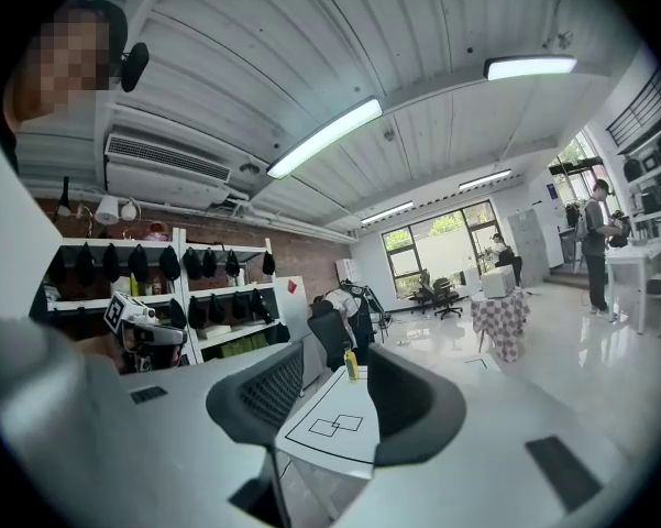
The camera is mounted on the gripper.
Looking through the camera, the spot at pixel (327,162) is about 2.2 m away.
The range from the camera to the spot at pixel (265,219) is 2.6 m.
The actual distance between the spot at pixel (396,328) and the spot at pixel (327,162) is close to 3.7 m.
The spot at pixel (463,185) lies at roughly 2.7 m from the camera.
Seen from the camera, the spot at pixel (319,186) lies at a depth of 2.7 m.
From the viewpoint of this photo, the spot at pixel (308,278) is 3.6 m away.
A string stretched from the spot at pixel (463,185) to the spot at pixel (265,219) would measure 3.9 m.
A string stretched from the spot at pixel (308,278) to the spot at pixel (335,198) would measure 1.8 m.
